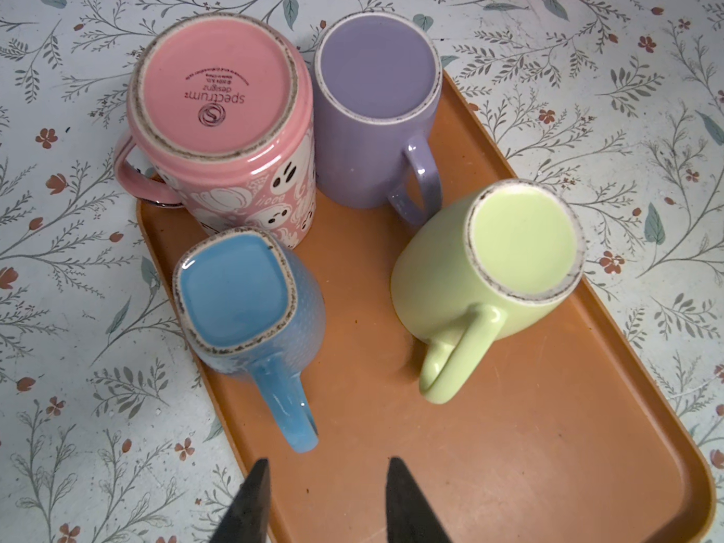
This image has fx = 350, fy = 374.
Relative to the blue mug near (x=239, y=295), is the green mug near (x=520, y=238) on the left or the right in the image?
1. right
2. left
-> 1
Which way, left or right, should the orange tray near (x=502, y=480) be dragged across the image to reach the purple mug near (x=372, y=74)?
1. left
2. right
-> 1
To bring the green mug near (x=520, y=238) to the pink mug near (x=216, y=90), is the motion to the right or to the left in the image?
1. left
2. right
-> 1
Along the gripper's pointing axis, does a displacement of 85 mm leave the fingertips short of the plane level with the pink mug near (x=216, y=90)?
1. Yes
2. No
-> 1
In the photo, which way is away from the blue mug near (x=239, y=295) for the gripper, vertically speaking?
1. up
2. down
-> 2
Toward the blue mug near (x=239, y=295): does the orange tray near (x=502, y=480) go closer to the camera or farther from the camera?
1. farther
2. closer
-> 2
